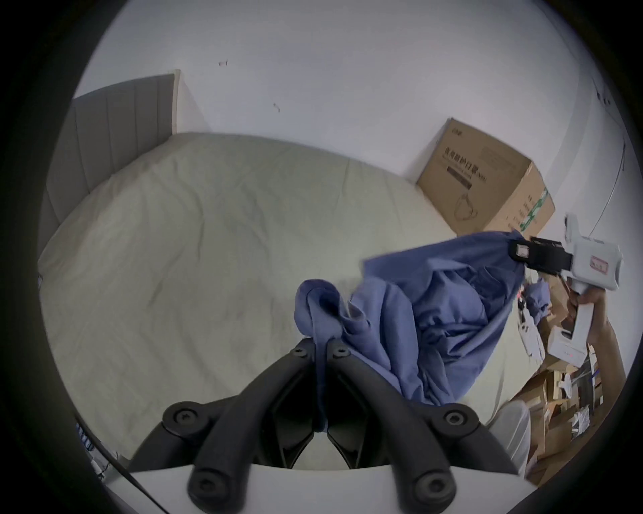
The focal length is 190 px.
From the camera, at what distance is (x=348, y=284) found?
0.354 m

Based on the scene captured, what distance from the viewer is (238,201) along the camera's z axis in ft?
1.380

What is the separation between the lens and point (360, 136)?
2.887 ft

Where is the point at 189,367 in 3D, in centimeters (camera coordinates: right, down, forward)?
(-17.3, 14.3, 18.1)

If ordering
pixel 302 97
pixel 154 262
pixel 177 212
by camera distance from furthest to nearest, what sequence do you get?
pixel 302 97 > pixel 177 212 > pixel 154 262

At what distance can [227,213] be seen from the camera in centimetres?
38.1

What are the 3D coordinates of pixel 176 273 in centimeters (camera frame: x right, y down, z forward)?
(-24.3, 2.7, 25.6)

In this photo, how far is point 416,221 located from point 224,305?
0.670 meters

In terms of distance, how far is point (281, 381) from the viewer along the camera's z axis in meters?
0.065

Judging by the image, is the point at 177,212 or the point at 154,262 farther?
the point at 177,212

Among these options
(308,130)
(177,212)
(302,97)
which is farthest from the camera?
(308,130)

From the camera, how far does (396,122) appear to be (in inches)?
32.10

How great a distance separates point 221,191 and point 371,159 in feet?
2.873

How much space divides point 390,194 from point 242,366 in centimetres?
77.6

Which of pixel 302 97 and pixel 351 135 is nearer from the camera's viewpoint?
pixel 302 97

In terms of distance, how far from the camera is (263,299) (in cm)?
28.4

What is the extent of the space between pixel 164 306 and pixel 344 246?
0.367 meters

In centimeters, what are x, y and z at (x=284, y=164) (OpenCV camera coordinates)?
(-13.6, -34.2, 63.6)

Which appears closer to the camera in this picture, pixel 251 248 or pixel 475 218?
pixel 251 248

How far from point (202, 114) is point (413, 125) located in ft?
3.811

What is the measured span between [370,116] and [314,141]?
33.0 centimetres

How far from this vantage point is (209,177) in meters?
0.461

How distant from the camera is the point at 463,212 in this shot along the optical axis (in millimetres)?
712
